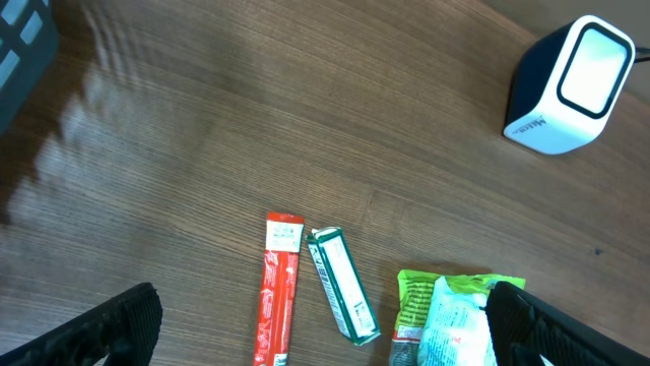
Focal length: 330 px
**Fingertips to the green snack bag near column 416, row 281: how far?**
23.6 cm

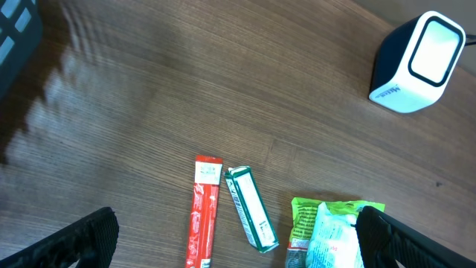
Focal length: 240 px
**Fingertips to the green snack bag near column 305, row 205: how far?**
23.6 cm

